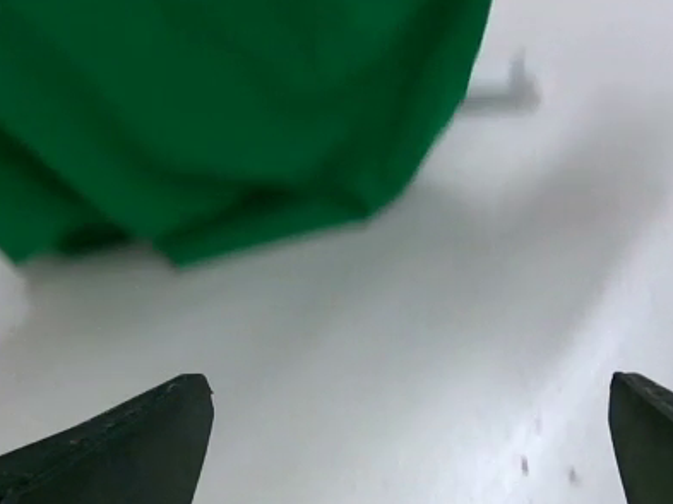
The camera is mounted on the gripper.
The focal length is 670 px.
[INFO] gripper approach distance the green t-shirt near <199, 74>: 26.4 cm
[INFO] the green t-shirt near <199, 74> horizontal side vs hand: left
